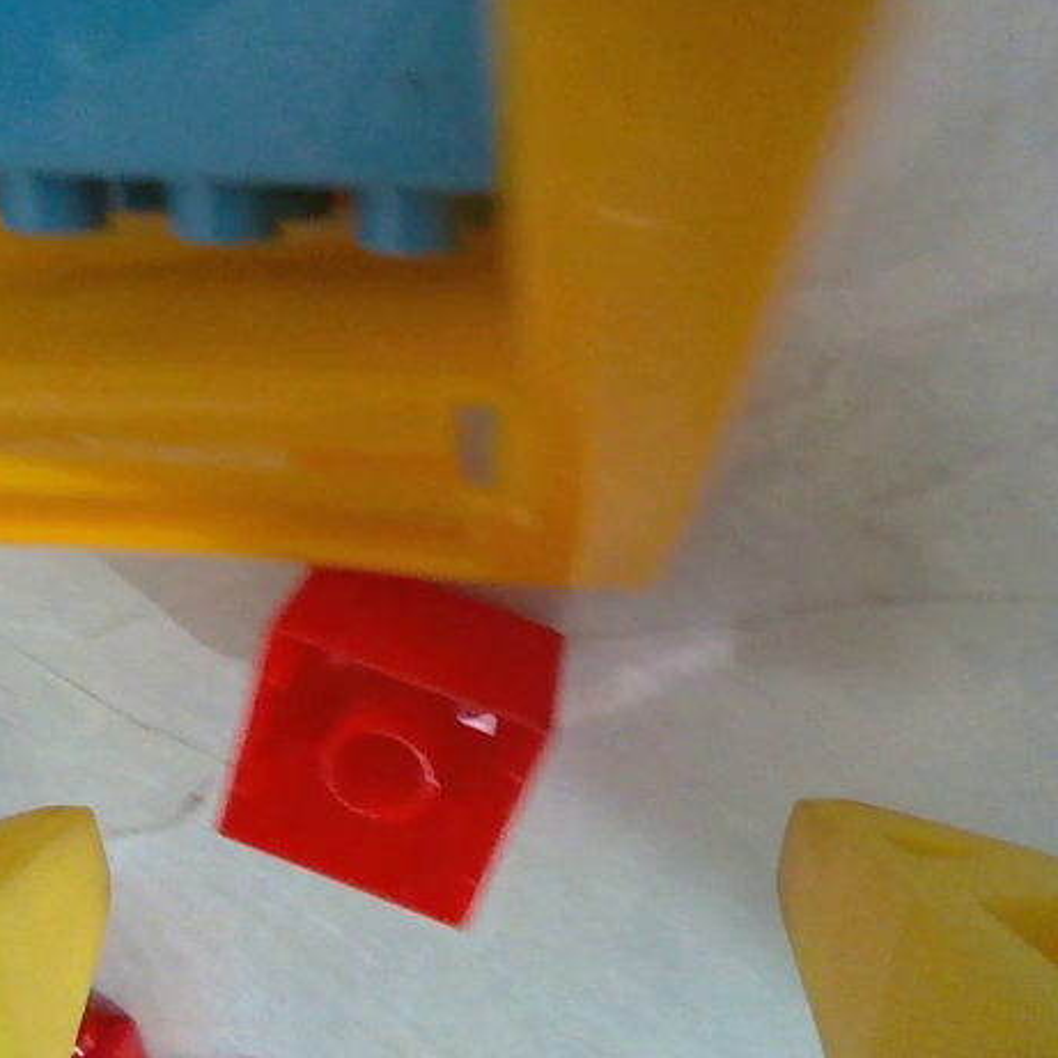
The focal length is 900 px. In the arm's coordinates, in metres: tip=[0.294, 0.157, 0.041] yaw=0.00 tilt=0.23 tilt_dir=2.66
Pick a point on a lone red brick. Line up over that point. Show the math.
Lone red brick: at (391, 737)
Spot straight below the gripper: (453, 803)
Error right in the picture ≈ -0.007 m
Error up in the picture ≈ 0.008 m
Picture right, in the arm's axes = (cos(yaw), sin(yaw)) = (cos(0.00), sin(0.00)) = (1.000, 0.000)
Picture up, in the arm's axes = (-sin(yaw), cos(yaw)) = (0.000, 1.000)
Move = error right × picture right + error up × picture up = -0.007 × (1.000, 0.000) + 0.008 × (0.000, 1.000) = (-0.007, 0.008) m
Goal = tip + move = (0.294, 0.157) + (-0.007, 0.008) = (0.287, 0.165) m
Distance to move = √((-0.007)² + 0.008²) = 0.011 m
Lined up already (within 0.02 m)? 0.011 < 0.02, so yes
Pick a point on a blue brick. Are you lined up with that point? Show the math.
Blue brick: at (92, 72)
Spot straight below the gripper: (453, 803)
Error right in the picture ≈ -0.024 m
Error up in the picture ≈ 0.073 m
Picture right, in the arm's axes = (cos(yaw), sin(yaw)) = (cos(0.00), sin(0.00)) = (1.000, 0.000)
Picture up, in the arm's axes = (-sin(yaw), cos(yaw)) = (0.000, 1.000)
Move = error right × picture right + error up × picture up = -0.024 × (1.000, 0.000) + 0.073 × (0.000, 1.000) = (-0.024, 0.073) m
Goal = tip + move = (0.294, 0.157) + (-0.024, 0.073) = (0.270, 0.230) m
Distance to move = √((-0.024)² + 0.073²) = 0.077 m
Lined up (within 0.02 m)? 0.077 ≥ 0.02, so no
